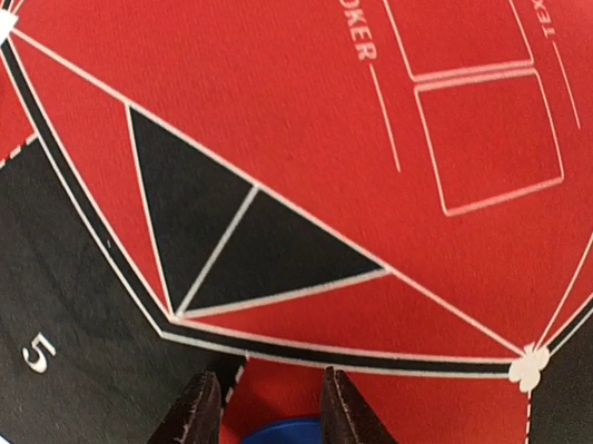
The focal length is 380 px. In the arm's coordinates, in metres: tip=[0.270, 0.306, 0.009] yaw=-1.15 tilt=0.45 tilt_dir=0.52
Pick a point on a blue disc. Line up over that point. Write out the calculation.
Blue disc: at (292, 441)
Spot straight below the gripper: (268, 386)
Gap right in the picture ≈ 0.007 m
Gap up in the picture ≈ -0.017 m
Picture right, in the arm's axes = (cos(yaw), sin(yaw)) = (cos(-1.15), sin(-1.15)) = (0.408, -0.913)
Picture up, in the arm's axes = (-sin(yaw), cos(yaw)) = (0.913, 0.408)
Move = gap right * picture right + gap up * picture up = 0.007 * (0.408, -0.913) + (-0.017) * (0.913, 0.408) = (-0.013, -0.013) m
New position = tip + move = (0.270, 0.306) + (-0.013, -0.013) = (0.257, 0.293) m
Length of the move = sqrt((-0.013)^2 + (-0.013)^2) = 0.018 m
Lined up before moving (within 0.02 m)? 0.018 < 0.02, so yes
